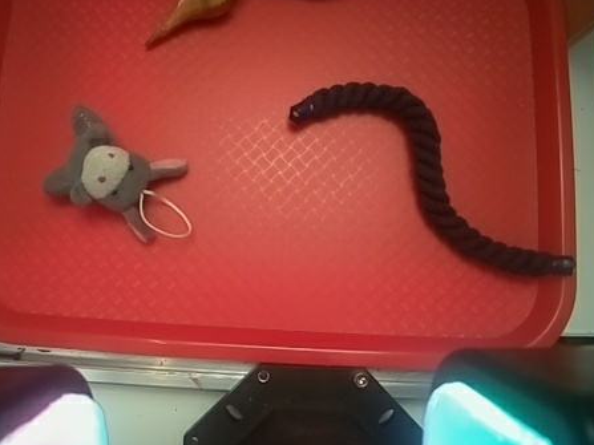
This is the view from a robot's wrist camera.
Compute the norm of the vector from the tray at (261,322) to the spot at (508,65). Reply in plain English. From the tray at (261,322) to the spot at (508,65) it is 247 mm.
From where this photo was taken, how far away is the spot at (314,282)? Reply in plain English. The spot at (314,282) has a depth from the camera of 287 mm.
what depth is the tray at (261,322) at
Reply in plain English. The depth of the tray at (261,322) is 282 mm.
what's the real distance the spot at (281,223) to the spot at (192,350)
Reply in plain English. The straight-line distance between the spot at (281,223) and the spot at (192,350) is 99 mm.
